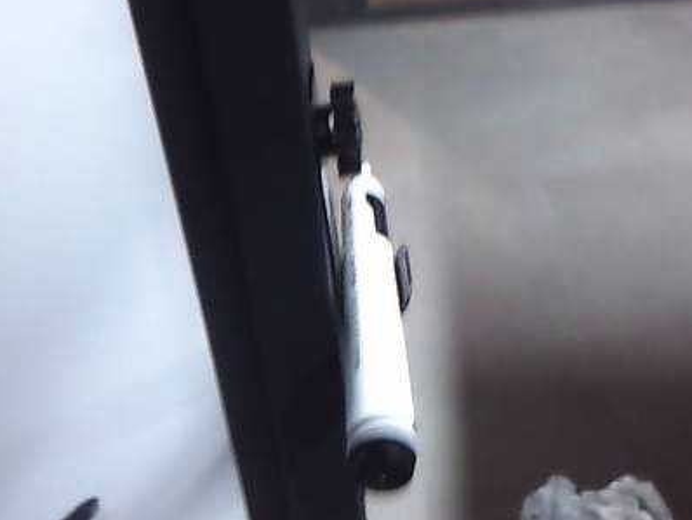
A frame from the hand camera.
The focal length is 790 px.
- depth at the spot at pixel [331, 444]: 0.8 ft
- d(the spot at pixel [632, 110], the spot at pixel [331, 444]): 7.0 ft
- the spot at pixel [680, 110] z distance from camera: 7.0 ft
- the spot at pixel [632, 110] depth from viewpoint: 7.1 ft
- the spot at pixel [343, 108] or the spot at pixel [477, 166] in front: The spot at pixel [343, 108]
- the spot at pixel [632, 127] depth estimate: 6.8 ft
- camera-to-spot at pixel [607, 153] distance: 6.5 ft
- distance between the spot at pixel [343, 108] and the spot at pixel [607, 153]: 6.3 ft
